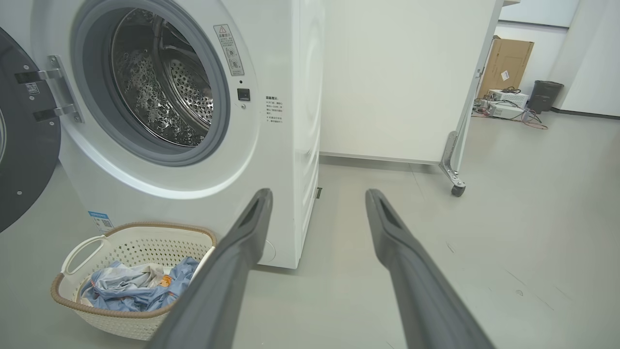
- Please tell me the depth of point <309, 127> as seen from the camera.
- approx. 0.603 meters
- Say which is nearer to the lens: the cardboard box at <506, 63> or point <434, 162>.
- point <434, 162>
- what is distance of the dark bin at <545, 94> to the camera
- approx. 2.256 meters
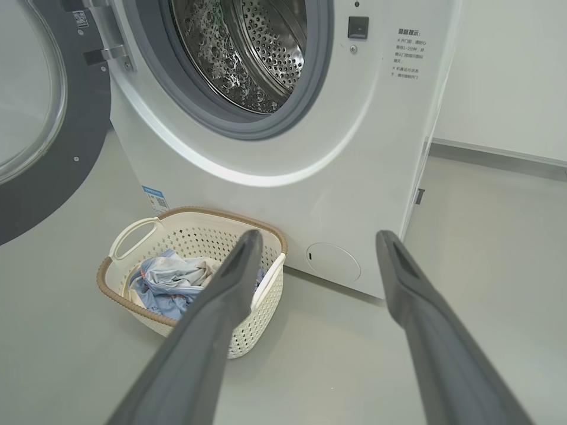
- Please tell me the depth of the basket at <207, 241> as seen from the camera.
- approx. 0.623 meters
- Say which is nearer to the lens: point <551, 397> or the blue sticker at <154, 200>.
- point <551, 397>
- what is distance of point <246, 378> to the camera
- approx. 0.462 meters
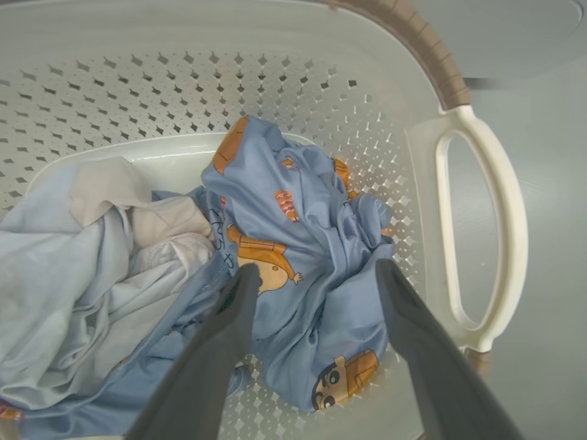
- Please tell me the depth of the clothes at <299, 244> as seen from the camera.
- approx. 0.158 meters
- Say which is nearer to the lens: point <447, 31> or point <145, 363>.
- point <145, 363>
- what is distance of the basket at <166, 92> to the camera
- approx. 0.186 meters
